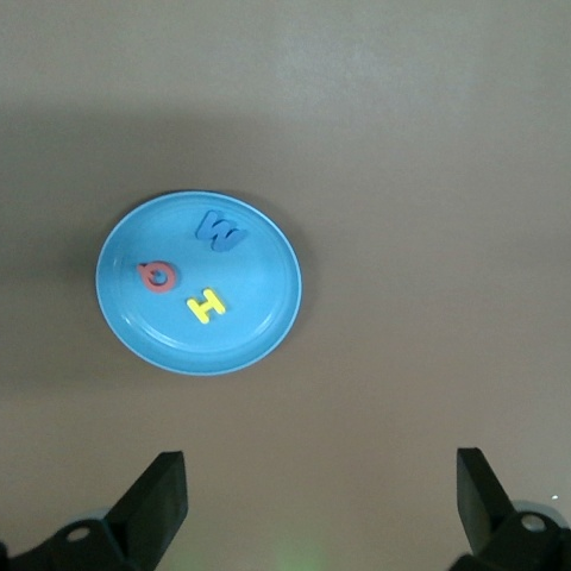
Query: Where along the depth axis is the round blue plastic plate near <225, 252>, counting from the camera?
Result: About 18.5 inches
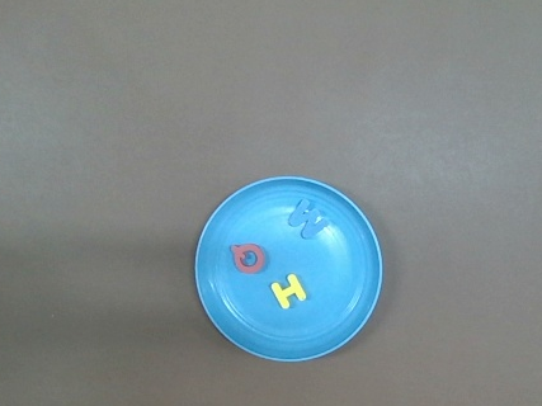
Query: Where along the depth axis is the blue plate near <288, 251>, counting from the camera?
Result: About 21.1 inches
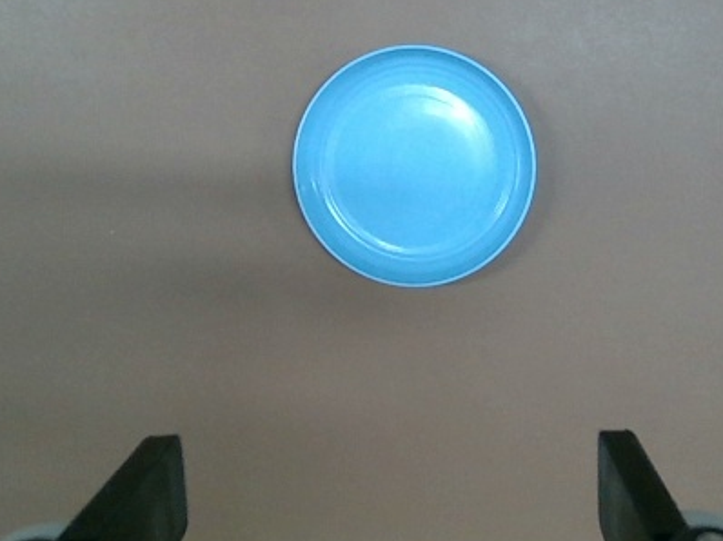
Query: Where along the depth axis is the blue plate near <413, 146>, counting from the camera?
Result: About 23.1 inches
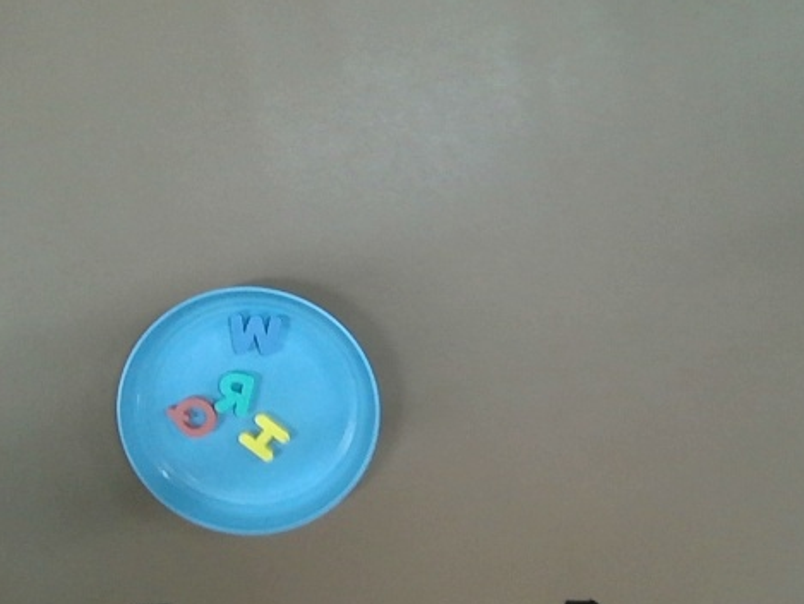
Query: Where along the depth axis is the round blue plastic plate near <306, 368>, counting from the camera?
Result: About 20.7 inches
